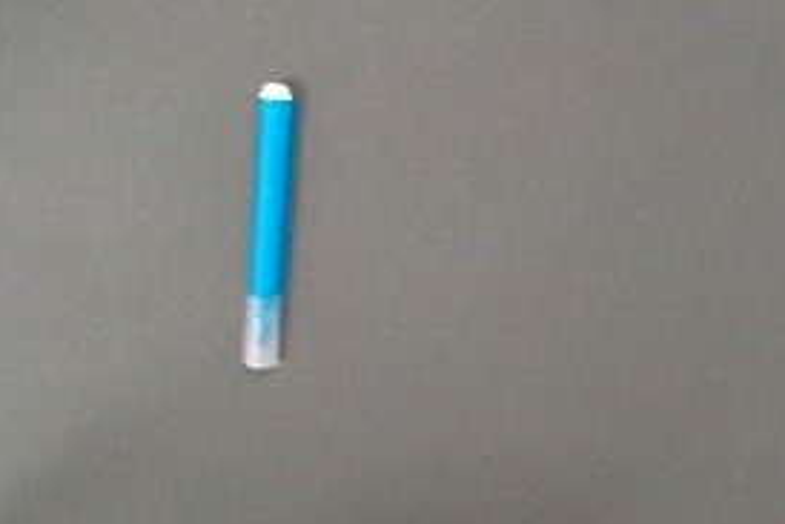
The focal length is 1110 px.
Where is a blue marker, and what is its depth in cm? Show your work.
Location: (265, 273)
Opposite edges: (260, 368), (278, 85)
Apparent size = √((278 - 260)² + (368 - 85)²) = 284 px
True size ≈ 13.4 cm
Distance = focal length × true size / apparent size = 1110 × 13.4 / 284 = 52.4 cm
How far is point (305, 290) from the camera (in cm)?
52.4
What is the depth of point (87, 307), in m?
0.52
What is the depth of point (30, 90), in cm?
50.2
